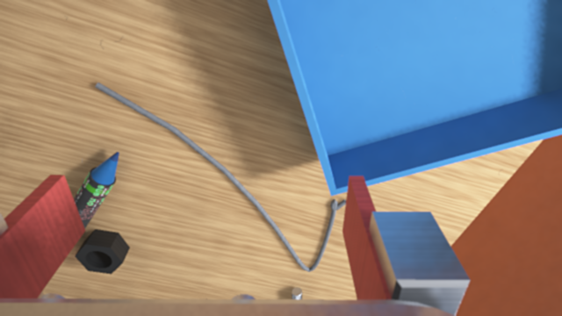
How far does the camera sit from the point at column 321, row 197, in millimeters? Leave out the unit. 267
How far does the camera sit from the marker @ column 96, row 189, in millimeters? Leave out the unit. 236
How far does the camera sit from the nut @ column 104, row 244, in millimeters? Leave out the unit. 269
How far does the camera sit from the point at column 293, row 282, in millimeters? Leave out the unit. 321
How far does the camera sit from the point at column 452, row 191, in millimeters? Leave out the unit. 267
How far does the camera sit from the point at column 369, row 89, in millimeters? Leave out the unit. 217
